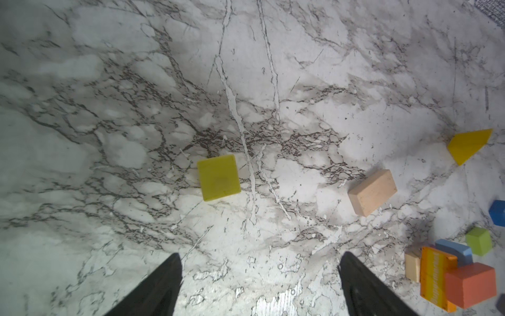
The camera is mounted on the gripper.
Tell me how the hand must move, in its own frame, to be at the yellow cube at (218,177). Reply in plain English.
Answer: 3.1 cm to the left, 1.5 cm up and 5.8 cm forward in the hand's frame.
